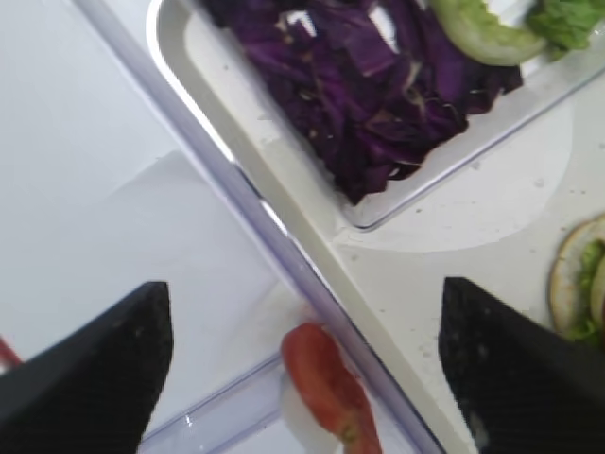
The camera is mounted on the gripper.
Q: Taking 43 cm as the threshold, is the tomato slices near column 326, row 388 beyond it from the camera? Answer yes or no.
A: no
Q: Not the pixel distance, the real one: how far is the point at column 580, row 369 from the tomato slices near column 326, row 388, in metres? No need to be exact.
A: 0.16
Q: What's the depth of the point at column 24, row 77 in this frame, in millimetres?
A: 237
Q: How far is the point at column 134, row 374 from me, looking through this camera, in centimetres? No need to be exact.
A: 9
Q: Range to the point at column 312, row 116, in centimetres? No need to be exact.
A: 22
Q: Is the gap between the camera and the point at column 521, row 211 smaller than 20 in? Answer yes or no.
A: yes
